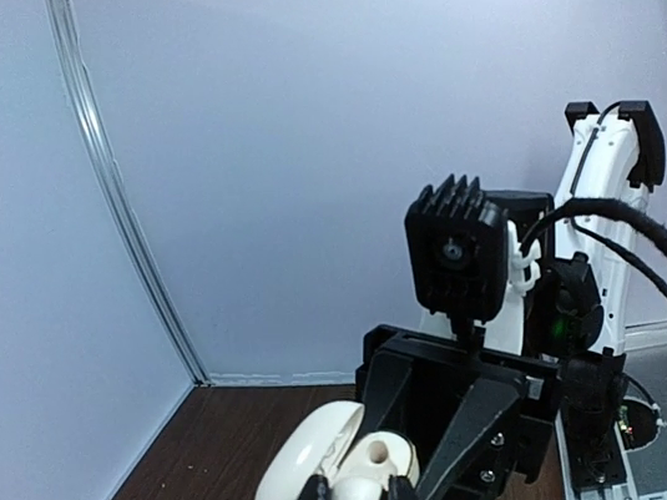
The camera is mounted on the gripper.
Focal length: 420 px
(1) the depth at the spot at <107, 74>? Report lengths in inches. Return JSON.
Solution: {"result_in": 27.0}
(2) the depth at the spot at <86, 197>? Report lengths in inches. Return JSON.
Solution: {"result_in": 28.3}
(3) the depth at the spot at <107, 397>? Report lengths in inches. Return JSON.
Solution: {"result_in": 26.5}
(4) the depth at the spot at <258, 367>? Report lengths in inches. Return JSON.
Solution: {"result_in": 33.7}
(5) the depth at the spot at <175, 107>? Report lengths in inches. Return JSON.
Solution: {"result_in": 26.6}
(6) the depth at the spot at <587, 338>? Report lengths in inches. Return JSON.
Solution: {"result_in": 10.2}
